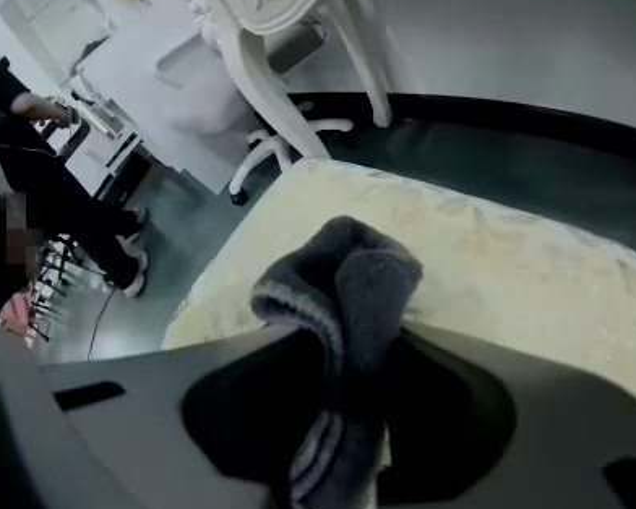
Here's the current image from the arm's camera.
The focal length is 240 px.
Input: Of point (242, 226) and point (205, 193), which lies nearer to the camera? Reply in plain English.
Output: For point (242, 226) versus point (205, 193), closer to the camera is point (242, 226).
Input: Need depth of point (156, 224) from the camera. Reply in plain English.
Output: Along the camera's viewing axis, point (156, 224) is 133.5 centimetres out.
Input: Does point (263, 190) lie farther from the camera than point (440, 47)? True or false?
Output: true
